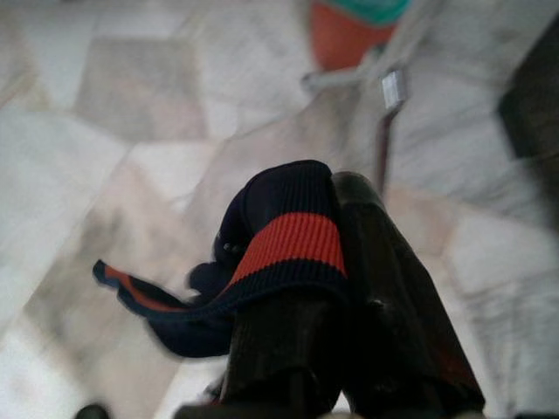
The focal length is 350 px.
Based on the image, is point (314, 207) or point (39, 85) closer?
point (314, 207)

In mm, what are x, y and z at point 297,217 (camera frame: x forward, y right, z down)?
(65, 3, 2)

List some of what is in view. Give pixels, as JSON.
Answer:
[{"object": "striped garment", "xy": [279, 249]}]

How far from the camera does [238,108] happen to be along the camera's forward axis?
0.765m

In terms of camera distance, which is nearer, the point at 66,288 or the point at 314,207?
the point at 314,207

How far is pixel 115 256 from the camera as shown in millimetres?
675

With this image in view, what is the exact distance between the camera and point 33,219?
692 millimetres

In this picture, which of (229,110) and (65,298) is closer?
(65,298)

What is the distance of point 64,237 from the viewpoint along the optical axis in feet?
2.238

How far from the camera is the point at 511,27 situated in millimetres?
832

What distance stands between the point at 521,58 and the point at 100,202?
0.985 metres

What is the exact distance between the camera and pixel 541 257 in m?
0.733

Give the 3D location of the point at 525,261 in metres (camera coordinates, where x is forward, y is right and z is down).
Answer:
(0.727, 0.505, 0.119)

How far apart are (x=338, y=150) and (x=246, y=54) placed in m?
0.307

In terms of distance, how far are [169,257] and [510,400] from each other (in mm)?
673

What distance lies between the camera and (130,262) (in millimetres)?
672

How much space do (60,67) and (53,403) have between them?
27.43 inches

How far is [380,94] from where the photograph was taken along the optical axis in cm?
40.8
